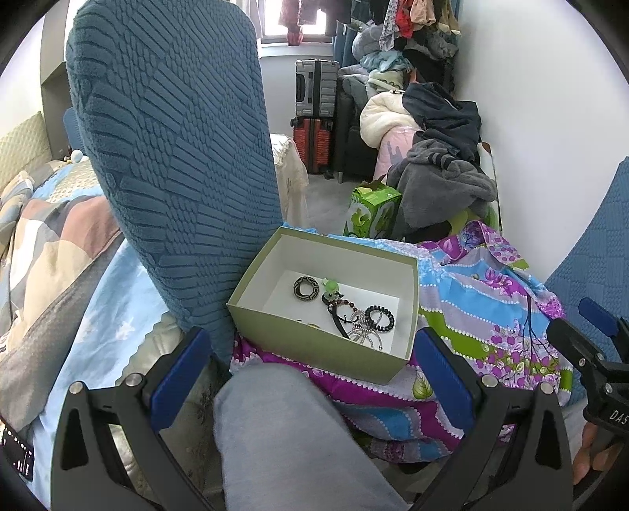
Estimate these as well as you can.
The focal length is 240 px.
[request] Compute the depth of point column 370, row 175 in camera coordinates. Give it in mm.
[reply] 1493 mm
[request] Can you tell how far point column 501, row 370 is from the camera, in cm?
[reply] 31.7 cm
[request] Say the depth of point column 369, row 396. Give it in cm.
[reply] 31.2 cm
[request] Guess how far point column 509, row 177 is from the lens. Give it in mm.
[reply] 682 mm
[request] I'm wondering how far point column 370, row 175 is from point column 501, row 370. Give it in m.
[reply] 1.404 m
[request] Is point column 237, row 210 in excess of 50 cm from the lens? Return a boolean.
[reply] False
